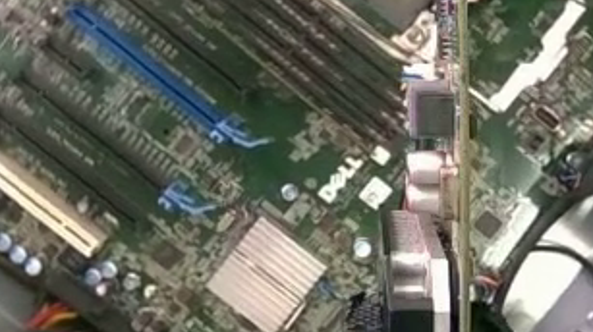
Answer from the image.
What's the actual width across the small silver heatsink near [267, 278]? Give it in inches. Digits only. 1.7
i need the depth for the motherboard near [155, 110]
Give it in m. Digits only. 0.368
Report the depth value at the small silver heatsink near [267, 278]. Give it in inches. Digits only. 14.3
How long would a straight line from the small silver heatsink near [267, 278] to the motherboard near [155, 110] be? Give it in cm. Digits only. 9.7
